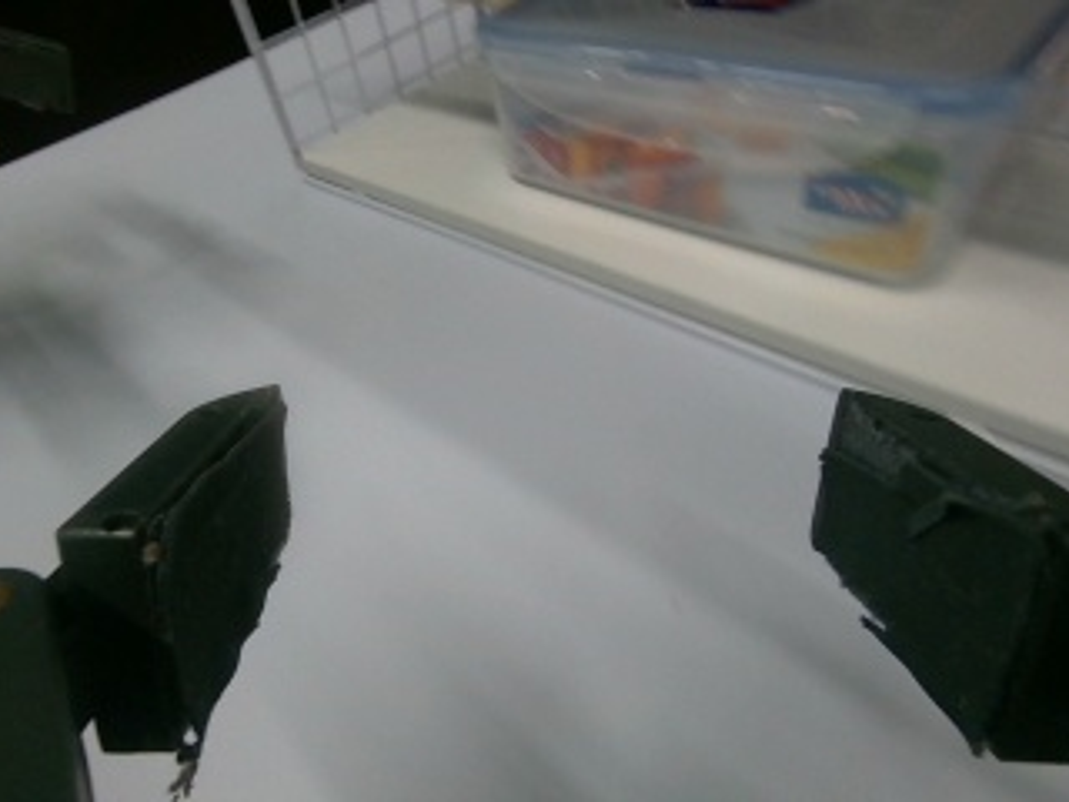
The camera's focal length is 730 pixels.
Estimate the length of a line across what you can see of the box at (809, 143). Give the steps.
Actual size ≈ 17.9 cm
Endpoints: (509, 143), (1010, 143)
Size in the image = 1010 − 509 = 501 px
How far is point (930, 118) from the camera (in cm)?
19.4
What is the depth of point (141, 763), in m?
0.180
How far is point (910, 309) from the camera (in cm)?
23.0
